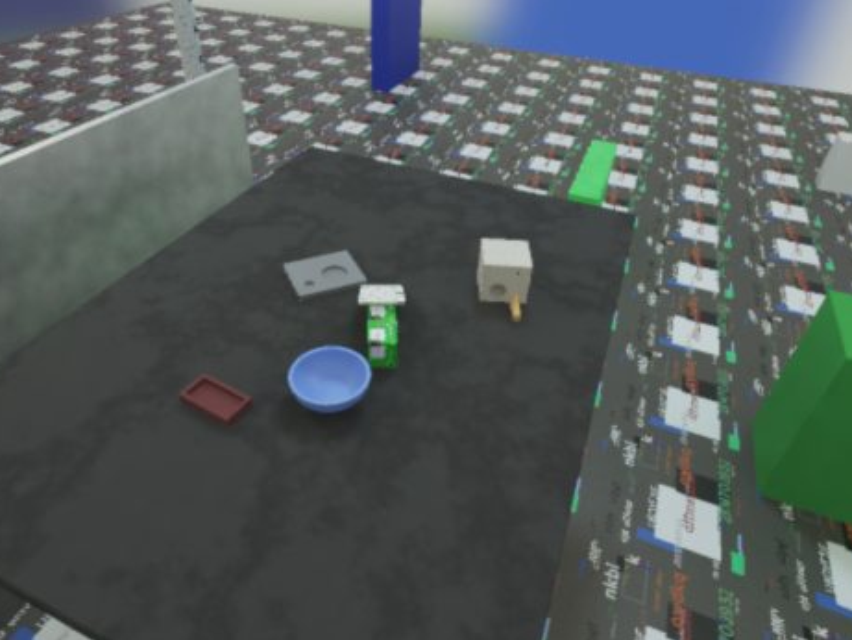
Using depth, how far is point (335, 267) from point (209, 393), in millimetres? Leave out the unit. 332
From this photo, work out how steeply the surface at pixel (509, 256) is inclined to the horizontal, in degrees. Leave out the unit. 1
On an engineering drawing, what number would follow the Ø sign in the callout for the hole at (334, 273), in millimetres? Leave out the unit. 45
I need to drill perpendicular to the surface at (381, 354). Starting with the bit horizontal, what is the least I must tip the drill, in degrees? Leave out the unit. 0
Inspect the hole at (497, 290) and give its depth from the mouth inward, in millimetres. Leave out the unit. 20
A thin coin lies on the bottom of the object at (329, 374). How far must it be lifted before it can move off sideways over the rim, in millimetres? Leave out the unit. 36
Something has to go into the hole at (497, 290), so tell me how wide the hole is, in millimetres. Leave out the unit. 27
